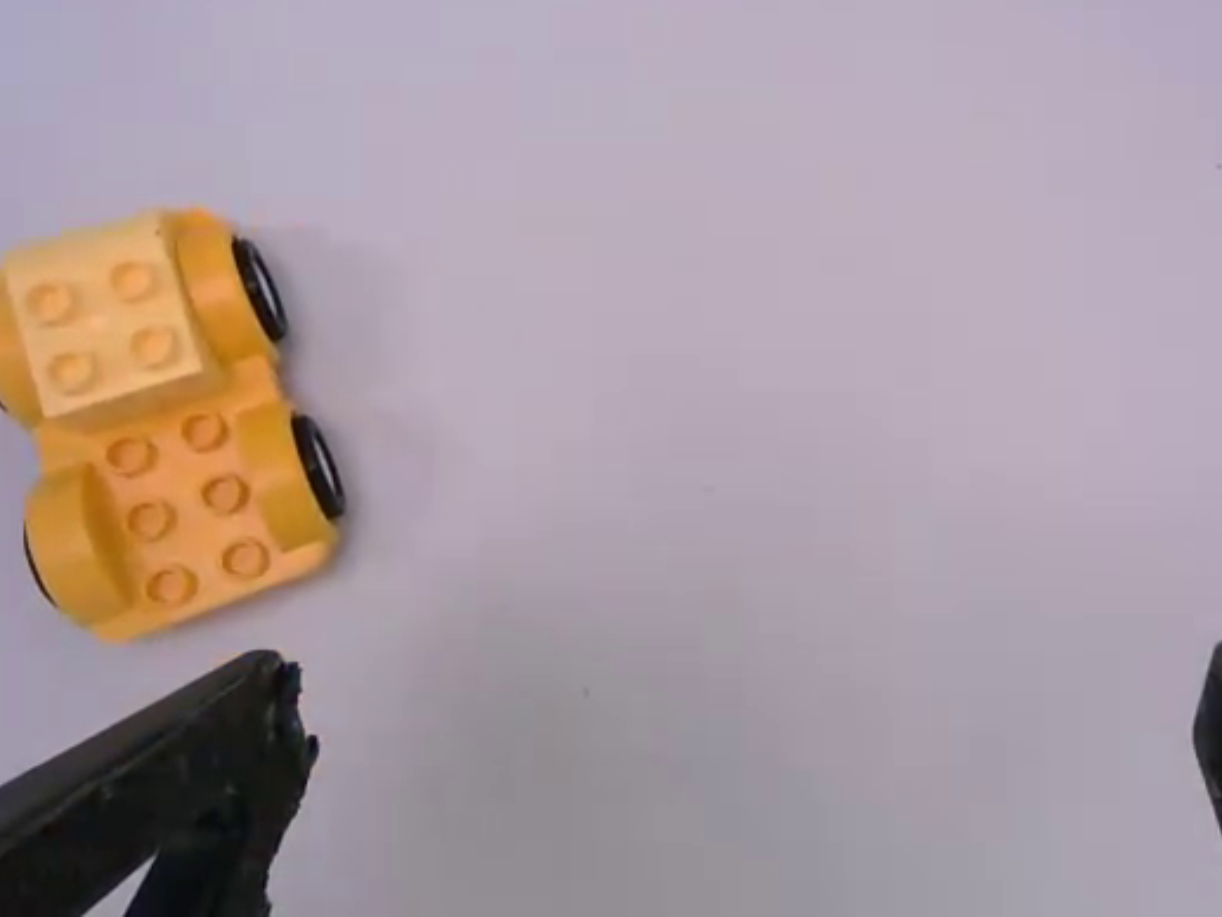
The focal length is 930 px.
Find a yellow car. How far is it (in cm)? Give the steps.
Location: (187, 492)
Edges: (88, 230), (212, 605)
Apparent size = sqrt((212 - 88)^2 + (605 - 230)^2) = 395 px
True size ≈ 8.8 cm
Distance = focal length * true size / apparent size = 930 * 8.8 / 395 = 20.7 cm
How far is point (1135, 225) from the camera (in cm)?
31.1
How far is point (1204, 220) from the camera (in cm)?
31.8
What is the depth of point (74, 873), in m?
0.065
